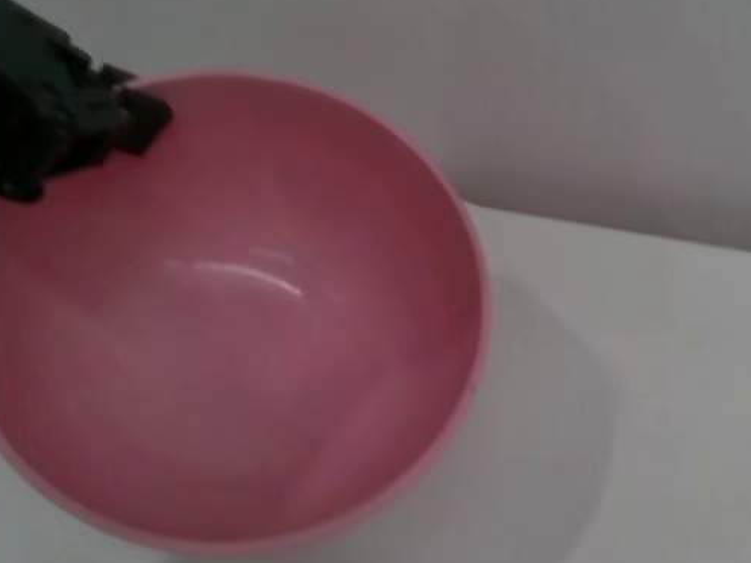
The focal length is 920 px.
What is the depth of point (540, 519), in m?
0.37
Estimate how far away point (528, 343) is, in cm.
42.6
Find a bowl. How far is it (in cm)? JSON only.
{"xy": [223, 325], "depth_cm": 35.3}
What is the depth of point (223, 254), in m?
0.36
